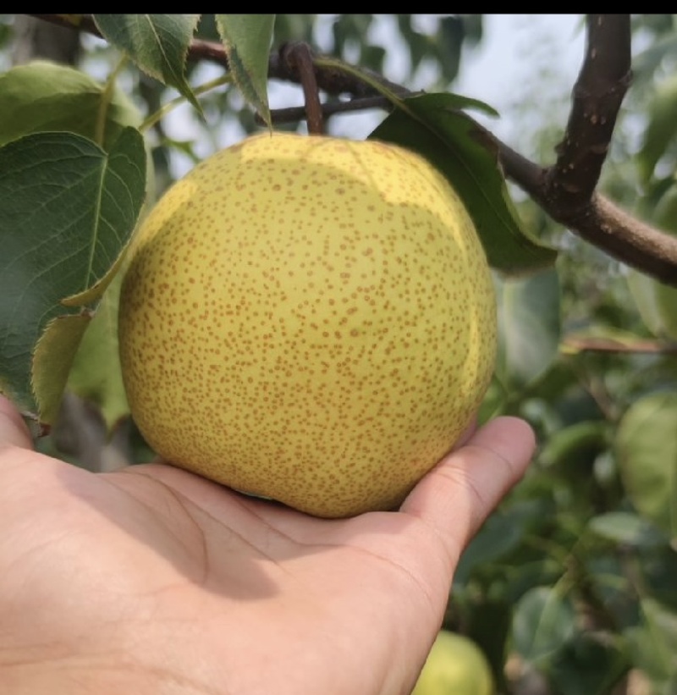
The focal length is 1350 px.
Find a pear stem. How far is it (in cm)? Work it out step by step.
Location: (307, 81)
Edges: (295, 41), (321, 135)
Size in pixels = √((321 − 295)² + (135 − 41)²) = 98 px
True size ≈ 2.7 cm
Distance = focal length × true size ÷ size in pixels = 1350 × 2.7 ÷ 98 = 37.2 cm
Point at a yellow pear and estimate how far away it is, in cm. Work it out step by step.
Location: (309, 322)
Edges: (278, 499), (339, 140)
Size in pixels = √((339 − 278)² + (499 − 140)²) = 364 px
True size ≈ 9.6 cm
Distance = focal length × true size ÷ size in pixels = 1350 × 9.6 ÷ 364 = 35.6 cm
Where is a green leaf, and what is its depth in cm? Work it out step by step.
Location: (467, 175)
Edges: (411, 97), (536, 268)
Size in pixels = √((536 − 411)² + (268 − 97)²) = 212 px
True size ≈ 6.1 cm
Distance = focal length × true size ÷ size in pixels = 1350 × 6.1 ÷ 212 = 38.8 cm
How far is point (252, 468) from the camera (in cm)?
36.6
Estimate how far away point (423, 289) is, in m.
0.35
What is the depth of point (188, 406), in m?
0.36
